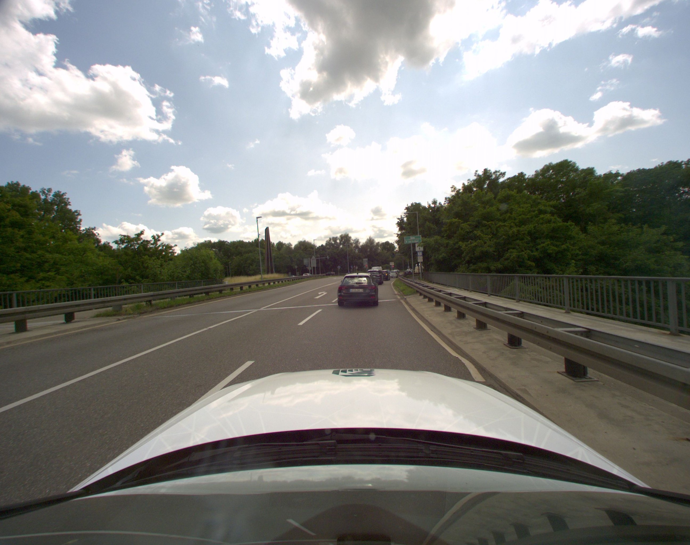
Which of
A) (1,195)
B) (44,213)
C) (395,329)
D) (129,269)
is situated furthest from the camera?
(129,269)

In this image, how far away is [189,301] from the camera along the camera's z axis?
12.4 meters

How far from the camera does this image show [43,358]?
16.0ft

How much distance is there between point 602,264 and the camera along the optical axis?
23.4m

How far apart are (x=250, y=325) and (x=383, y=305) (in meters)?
5.96

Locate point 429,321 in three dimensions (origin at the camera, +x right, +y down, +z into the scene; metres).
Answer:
(2.26, 1.42, 7.33)

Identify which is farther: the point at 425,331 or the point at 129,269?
the point at 129,269

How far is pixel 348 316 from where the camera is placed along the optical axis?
28.4ft

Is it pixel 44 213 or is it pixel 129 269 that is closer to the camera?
pixel 44 213

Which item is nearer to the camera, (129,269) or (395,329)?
(395,329)

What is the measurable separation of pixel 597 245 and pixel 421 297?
23.0 metres

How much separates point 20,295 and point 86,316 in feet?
12.3

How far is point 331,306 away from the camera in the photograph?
1139 centimetres

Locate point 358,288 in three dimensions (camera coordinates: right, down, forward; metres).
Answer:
(0.35, 0.68, 10.43)

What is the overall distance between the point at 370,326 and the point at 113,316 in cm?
909

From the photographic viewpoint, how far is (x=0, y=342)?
5770 mm

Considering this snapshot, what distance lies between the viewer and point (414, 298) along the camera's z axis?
12983 mm

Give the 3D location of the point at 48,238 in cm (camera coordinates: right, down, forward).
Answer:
(-1441, -153, 1232)

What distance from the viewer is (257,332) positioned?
21.5 feet

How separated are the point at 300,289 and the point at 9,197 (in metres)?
15.9

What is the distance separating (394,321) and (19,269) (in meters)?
15.3

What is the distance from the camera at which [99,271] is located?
1801cm

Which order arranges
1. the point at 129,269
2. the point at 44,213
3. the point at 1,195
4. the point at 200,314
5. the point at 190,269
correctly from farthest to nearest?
1. the point at 129,269
2. the point at 190,269
3. the point at 44,213
4. the point at 1,195
5. the point at 200,314
